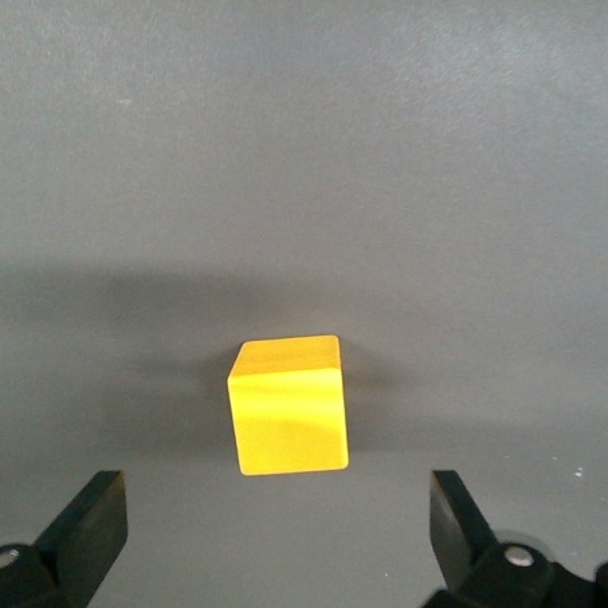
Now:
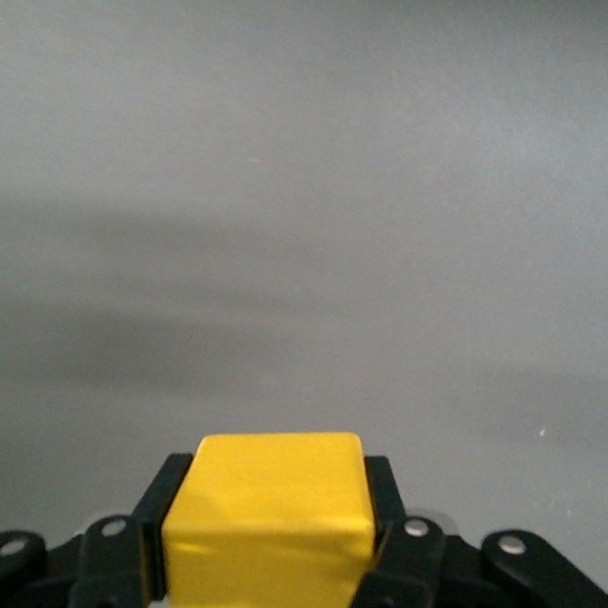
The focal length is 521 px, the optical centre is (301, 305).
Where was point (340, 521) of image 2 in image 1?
moved
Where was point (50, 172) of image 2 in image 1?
out of view
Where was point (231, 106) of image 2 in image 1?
[76, 19]
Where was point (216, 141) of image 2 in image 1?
[60, 73]
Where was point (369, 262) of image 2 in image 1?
[301, 238]
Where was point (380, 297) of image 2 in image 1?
[322, 289]
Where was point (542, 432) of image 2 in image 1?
[579, 475]
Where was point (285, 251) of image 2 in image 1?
[177, 231]
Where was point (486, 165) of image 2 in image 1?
[458, 80]
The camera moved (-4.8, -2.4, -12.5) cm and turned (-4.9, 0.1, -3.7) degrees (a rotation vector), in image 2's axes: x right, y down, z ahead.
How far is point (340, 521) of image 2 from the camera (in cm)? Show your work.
Same point in image 1: it moved, so can't triangulate
Depth by eye ~ 11.8 cm
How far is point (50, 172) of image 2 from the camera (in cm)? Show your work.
Same point in image 1: out of view, so can't triangulate
Depth by eye ~ 36.9 cm
